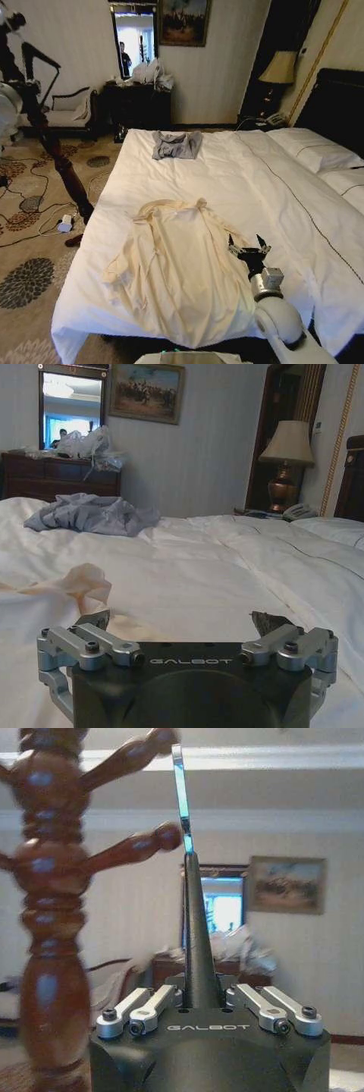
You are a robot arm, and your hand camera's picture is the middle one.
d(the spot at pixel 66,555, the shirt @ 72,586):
0.35 m
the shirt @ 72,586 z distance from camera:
0.48 m
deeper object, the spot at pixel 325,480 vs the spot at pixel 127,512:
The spot at pixel 325,480
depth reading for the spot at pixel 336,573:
0.71 m
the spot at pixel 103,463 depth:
2.97 m
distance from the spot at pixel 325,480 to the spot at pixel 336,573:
1.88 m
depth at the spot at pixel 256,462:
3.63 m
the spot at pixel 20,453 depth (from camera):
2.88 m
